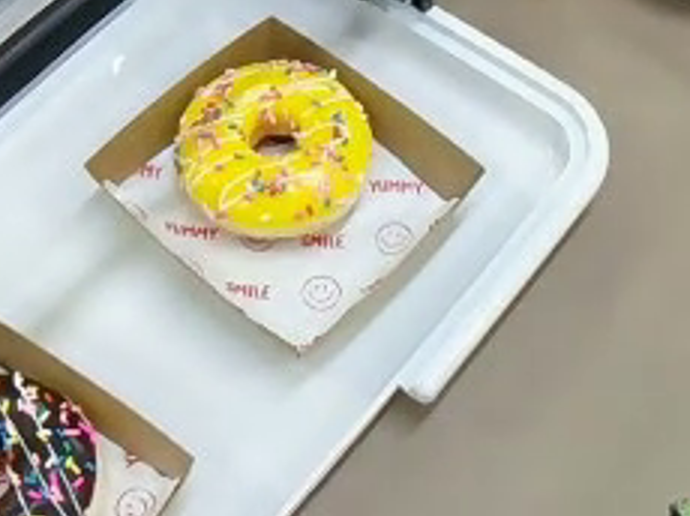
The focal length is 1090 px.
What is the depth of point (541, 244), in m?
0.49
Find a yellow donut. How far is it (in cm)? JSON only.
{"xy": [292, 190], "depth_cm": 49.1}
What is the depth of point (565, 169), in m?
0.51
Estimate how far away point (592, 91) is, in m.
0.57
